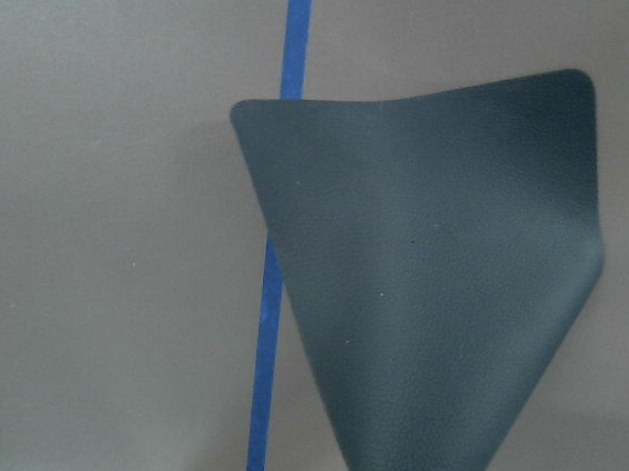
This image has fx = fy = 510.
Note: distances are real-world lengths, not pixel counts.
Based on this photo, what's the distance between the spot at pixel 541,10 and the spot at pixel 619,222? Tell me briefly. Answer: Looks like 100 mm.
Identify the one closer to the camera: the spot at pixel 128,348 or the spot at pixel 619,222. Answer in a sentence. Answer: The closer one is the spot at pixel 619,222.
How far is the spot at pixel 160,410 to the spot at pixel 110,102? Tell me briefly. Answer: Just about 161 mm.
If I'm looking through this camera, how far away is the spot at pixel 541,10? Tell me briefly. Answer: Estimated at 210 mm.
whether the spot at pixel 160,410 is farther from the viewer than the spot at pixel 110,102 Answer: Yes.
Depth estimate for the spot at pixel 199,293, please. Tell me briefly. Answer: 253 mm, roughly.
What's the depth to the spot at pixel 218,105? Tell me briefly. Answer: Around 228 mm.
